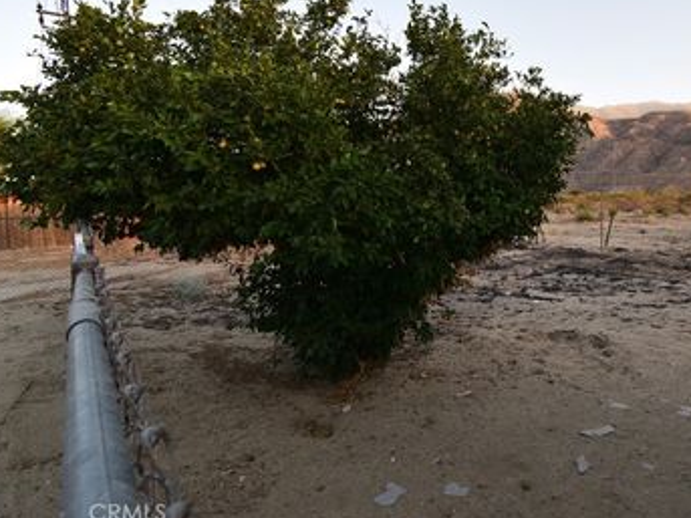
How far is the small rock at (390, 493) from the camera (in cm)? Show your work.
Edge pixels: (399, 484), (380, 505)
Real size ≈ 20.7 cm
Apparent size = sqrt((399 - 380)^2 + (505 - 484)^2) = 28 px
Focal length ≈ 770 px
Distance from the camera = focal length * real size / apparent size = 770 * 20.7 / 28 = 569.2 cm
